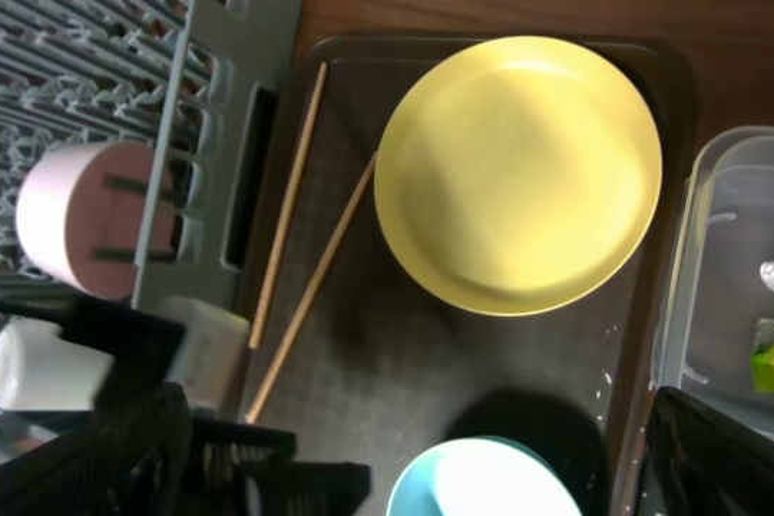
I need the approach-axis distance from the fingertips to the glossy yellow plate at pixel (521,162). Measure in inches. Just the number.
9.8
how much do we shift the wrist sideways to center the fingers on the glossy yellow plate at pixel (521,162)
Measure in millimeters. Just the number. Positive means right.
+73
